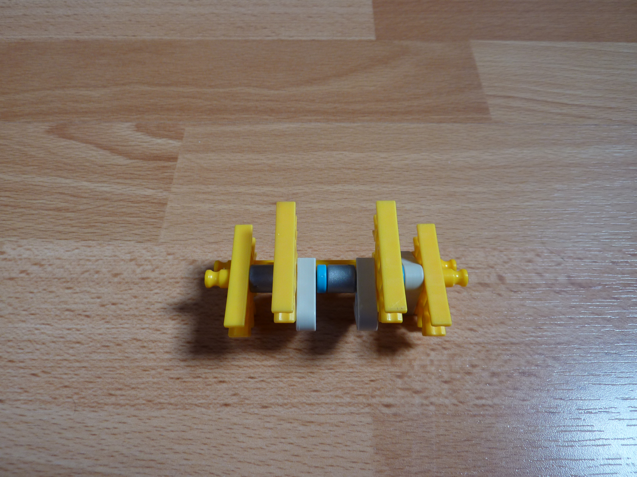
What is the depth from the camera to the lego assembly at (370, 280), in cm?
15.0
